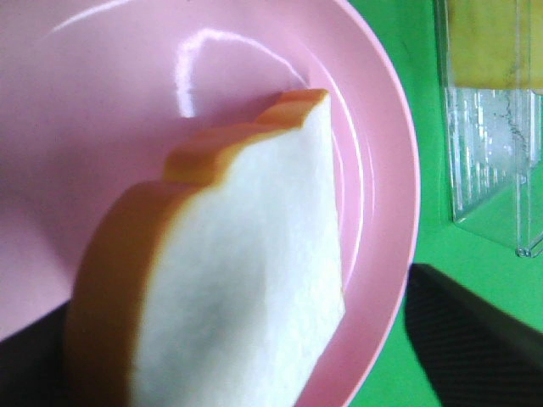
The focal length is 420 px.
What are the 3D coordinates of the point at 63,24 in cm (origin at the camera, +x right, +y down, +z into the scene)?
(-5.9, -4.6, 12.0)

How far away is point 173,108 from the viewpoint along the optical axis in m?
0.15

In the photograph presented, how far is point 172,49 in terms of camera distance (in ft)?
0.48

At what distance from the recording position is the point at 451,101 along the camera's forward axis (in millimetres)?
249

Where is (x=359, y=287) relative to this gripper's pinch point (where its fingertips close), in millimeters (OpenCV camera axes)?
(46, 21, 94)

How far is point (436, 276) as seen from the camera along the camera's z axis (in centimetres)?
10.8

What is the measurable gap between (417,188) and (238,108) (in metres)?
0.10

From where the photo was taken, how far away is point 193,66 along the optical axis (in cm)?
15.2

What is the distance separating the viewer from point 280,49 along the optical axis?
16.9cm

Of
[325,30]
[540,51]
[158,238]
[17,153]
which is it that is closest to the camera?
[158,238]

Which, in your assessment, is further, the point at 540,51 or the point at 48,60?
the point at 540,51

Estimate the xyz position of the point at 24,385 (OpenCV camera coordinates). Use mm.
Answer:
(-39, 32, 67)

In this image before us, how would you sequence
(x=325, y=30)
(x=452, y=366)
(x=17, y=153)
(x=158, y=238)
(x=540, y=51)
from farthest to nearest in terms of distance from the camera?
(x=540, y=51) > (x=325, y=30) > (x=17, y=153) > (x=452, y=366) > (x=158, y=238)

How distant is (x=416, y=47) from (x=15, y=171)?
0.661 ft

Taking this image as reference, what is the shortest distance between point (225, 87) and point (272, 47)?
1.04 inches

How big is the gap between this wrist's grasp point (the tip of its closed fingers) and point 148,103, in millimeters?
76

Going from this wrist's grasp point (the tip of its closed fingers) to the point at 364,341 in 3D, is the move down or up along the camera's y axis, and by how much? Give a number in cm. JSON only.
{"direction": "down", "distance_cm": 4.6}

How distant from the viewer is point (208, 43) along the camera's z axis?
15.3 centimetres

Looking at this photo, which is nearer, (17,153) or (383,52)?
(17,153)

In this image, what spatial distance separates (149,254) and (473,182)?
0.853 ft

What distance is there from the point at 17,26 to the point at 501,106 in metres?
0.22

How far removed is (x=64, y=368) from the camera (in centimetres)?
7.9

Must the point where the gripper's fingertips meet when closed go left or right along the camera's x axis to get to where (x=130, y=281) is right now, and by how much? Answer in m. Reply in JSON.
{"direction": "left", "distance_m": 0.023}

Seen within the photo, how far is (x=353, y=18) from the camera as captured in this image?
0.519ft

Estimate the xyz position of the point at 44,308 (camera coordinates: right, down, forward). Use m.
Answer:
(-0.067, 0.037, 0.127)

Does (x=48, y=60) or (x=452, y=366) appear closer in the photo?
(x=452, y=366)

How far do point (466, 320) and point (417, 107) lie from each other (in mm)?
174
